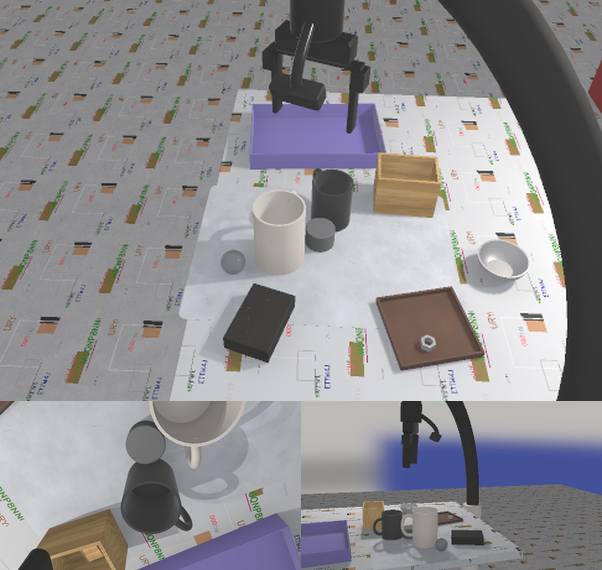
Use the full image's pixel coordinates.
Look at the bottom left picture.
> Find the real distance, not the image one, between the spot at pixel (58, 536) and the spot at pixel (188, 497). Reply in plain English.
Best guess: 19.9 cm.
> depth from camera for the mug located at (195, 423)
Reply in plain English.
Approximately 29.3 cm.
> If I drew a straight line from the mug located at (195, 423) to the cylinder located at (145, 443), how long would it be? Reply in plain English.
Straight line: 6.5 cm.
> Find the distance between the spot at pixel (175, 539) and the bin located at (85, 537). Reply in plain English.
Roughly 15.0 cm.
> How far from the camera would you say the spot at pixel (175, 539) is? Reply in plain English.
39.6 cm from the camera.
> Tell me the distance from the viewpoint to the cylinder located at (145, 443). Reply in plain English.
29.5 cm, roughly.
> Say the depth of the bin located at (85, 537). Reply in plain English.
Roughly 31.9 cm.
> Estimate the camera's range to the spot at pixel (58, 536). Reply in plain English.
That's 34.9 cm.
